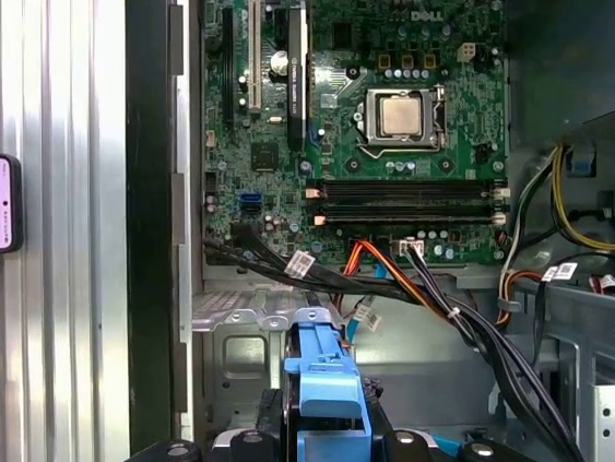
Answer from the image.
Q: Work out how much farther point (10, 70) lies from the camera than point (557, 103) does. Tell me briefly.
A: Looks like 0.049 metres.
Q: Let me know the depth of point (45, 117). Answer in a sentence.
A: I'd say 0.353 metres.
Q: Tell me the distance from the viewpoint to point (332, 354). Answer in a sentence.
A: I'd estimate 0.150 metres.
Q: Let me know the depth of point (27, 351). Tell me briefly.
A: Looks like 0.352 metres.
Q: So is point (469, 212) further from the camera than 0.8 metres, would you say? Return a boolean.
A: False
